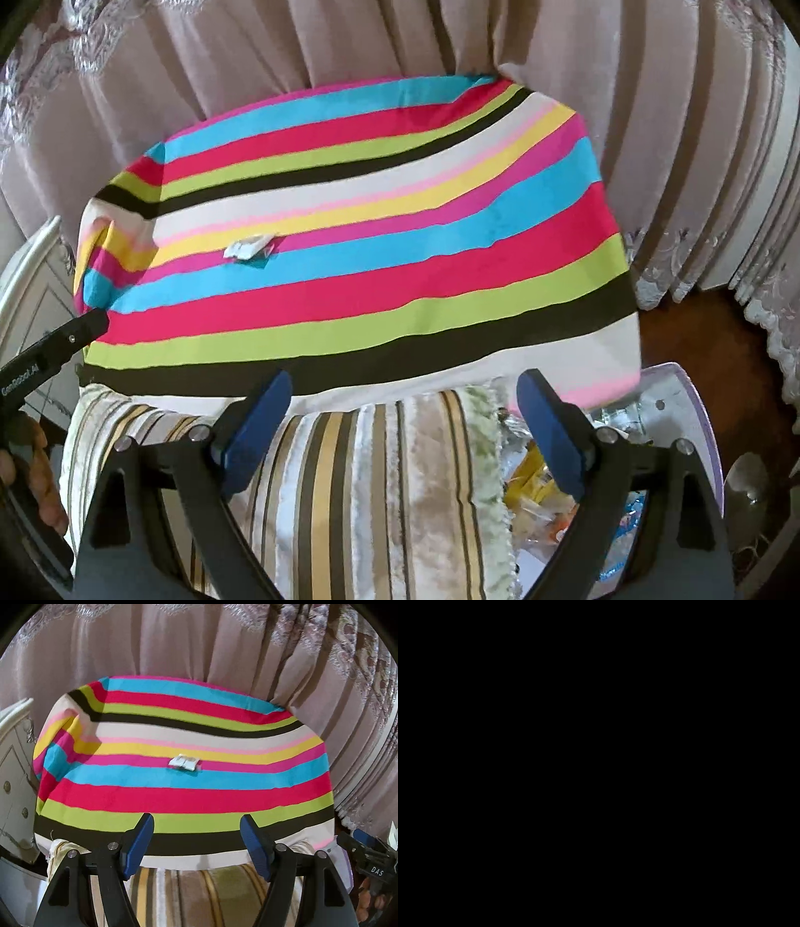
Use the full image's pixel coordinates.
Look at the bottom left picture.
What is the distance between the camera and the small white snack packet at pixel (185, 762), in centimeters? Maybe 37 centimeters.
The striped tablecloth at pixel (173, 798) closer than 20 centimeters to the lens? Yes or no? No.
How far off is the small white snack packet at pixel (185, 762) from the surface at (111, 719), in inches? Looks like 12 inches.
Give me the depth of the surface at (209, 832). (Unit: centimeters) The depth is 29 centimeters.
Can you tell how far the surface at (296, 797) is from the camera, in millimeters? Roughly 417 millimeters.
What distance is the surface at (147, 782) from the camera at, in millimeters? 336 millimeters or so.
